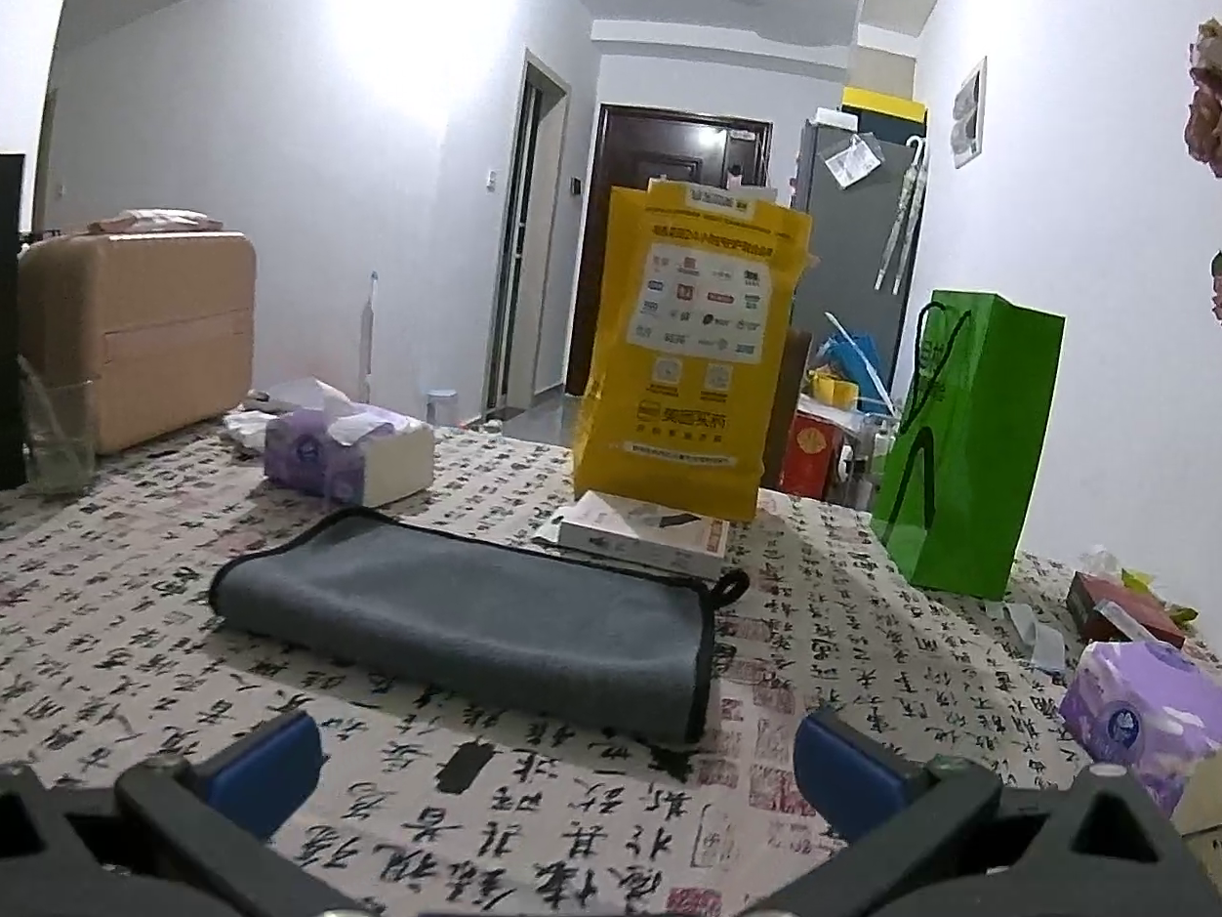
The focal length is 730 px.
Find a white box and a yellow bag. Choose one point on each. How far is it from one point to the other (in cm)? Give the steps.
White box: at (615, 526), depth ~ 57.9 cm
Yellow bag: at (702, 267), depth ~ 57.6 cm
Gap in the image plane ~ 23.4 cm
Depth gap = 57.9 - 57.6 = 0.3 cm
Total distance = sqrt(gap in the image plane**2 + depth gap**2) = sqrt(23.4**2 + 0.3**2) = 23.4 cm
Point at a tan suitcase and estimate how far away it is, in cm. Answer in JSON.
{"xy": [148, 319], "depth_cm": 64.9}
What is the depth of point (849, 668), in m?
0.454
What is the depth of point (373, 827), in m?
0.282
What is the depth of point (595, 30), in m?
3.918
